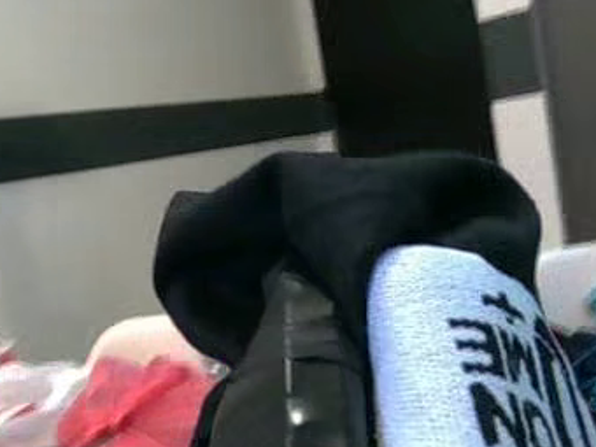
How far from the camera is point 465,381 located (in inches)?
2.74

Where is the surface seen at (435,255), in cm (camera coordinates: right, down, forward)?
(1.6, 0.3, 8.1)

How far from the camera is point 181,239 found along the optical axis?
121 mm

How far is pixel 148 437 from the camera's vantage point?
546 millimetres

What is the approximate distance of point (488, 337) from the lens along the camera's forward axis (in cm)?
7.4

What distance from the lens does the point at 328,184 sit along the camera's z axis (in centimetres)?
9.7

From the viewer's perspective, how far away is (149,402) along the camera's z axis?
0.576 m

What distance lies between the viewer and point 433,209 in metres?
0.094

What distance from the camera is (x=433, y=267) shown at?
0.079 meters

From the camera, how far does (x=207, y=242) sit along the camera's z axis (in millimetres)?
117

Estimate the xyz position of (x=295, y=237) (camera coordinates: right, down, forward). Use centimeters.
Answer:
(0.0, 0.2, 9.9)

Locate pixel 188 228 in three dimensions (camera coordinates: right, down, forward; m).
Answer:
(-0.018, 0.001, 0.119)
